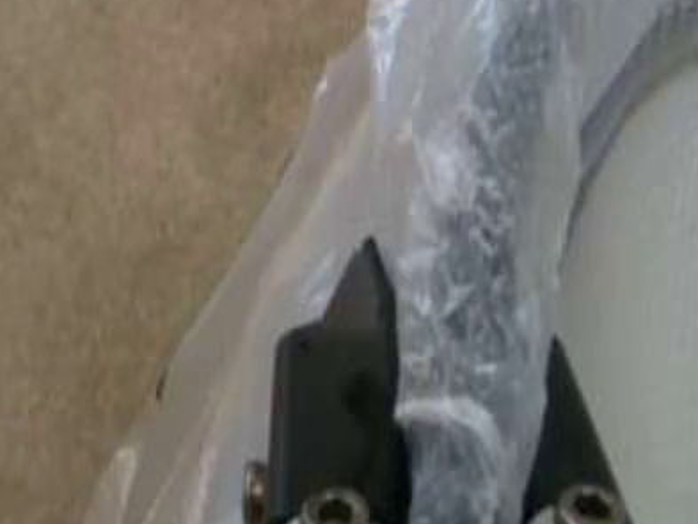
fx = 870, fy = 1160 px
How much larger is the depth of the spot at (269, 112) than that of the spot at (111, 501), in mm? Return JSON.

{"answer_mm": 196}

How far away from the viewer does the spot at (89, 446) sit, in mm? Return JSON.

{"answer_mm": 458}

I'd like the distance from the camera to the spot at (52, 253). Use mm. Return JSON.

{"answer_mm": 517}

